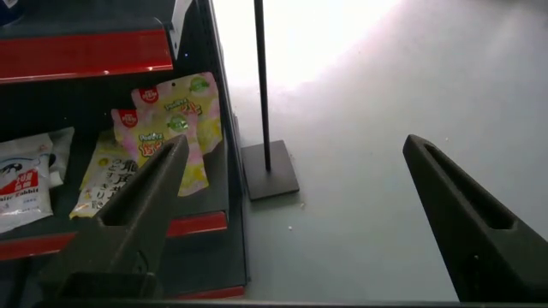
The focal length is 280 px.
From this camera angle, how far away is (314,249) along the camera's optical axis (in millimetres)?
1105

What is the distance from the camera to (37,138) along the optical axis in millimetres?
679

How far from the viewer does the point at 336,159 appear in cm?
137.1

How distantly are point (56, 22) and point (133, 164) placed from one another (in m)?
0.429

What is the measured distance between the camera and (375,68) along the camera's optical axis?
5.935ft

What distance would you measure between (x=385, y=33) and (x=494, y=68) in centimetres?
71.7

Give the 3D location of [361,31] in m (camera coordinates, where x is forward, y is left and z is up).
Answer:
(2.057, -0.630, 0.903)

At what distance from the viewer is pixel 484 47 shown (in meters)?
1.948

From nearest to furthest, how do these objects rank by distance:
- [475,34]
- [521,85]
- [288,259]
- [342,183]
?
[288,259]
[342,183]
[521,85]
[475,34]

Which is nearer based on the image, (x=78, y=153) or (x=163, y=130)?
(x=163, y=130)

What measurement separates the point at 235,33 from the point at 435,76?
1.329 metres

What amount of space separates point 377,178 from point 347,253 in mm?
395

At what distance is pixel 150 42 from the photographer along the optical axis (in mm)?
296

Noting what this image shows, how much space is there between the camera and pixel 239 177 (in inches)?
41.30

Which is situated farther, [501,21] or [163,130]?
[501,21]

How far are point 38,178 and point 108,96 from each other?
238 mm

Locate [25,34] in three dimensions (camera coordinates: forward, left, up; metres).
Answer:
(0.284, 0.249, 0.121)

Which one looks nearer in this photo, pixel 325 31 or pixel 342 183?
pixel 342 183

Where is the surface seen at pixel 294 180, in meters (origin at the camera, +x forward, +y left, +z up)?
(1.265, -0.090, -0.113)

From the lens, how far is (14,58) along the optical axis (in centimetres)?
28.9

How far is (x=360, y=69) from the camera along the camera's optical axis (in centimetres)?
180.0

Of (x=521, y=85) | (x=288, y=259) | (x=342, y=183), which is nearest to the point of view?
(x=288, y=259)

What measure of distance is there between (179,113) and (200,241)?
579 mm
